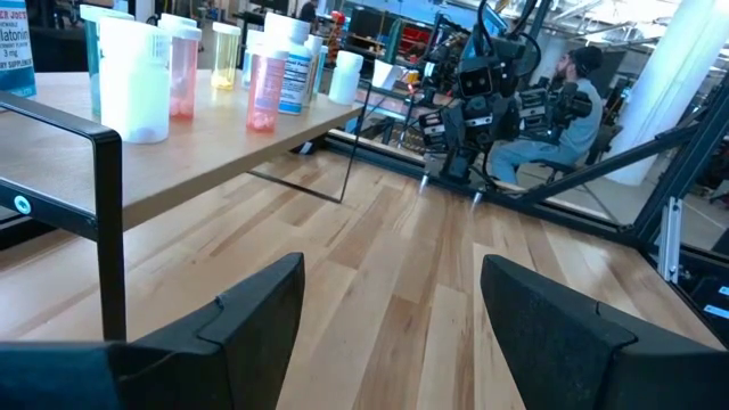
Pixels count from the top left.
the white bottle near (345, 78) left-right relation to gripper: Left
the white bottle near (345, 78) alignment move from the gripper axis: Left 0.038 m / up 0.051 m
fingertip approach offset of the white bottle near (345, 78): 0.390 m
